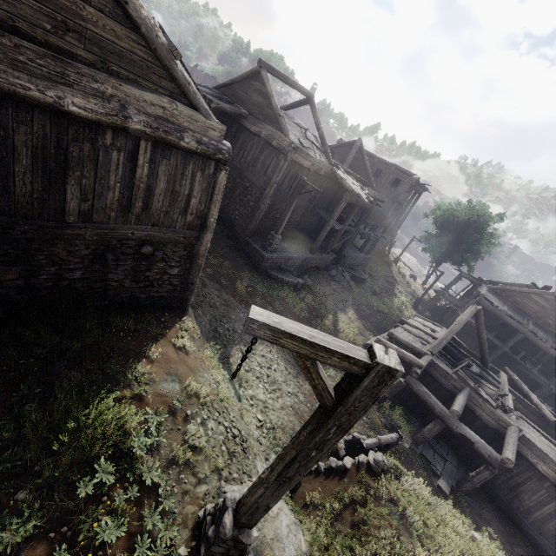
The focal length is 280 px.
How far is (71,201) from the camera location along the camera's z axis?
219 inches

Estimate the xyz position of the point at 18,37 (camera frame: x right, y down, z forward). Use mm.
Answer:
(-3822, -3541, 4098)

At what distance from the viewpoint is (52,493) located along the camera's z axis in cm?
429

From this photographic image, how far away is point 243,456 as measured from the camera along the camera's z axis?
7.07 metres

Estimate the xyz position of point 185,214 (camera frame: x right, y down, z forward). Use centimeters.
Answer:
(-247, -171, 743)

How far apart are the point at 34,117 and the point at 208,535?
7.22m

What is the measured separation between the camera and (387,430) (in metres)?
13.0

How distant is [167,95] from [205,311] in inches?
306

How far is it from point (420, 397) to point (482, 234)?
29.8 metres

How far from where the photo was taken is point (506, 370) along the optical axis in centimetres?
2047

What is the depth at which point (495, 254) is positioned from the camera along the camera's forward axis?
6575cm

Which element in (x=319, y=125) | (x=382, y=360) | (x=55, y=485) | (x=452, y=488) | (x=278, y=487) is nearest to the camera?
(x=382, y=360)

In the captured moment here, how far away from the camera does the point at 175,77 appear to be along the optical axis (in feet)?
17.9

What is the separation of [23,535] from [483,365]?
23.2m

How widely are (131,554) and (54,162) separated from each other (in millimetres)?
6630

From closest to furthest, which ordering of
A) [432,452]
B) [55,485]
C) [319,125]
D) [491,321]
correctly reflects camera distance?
[55,485] → [432,452] → [319,125] → [491,321]

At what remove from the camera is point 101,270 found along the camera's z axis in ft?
22.8

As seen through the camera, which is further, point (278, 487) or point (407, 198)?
point (407, 198)

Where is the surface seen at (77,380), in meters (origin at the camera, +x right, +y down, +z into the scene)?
(-4.14, 2.11, 5.74)

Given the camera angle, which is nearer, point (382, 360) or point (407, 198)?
point (382, 360)

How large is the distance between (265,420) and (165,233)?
720cm

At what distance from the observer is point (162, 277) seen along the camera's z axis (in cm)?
822

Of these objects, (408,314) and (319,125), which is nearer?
(319,125)
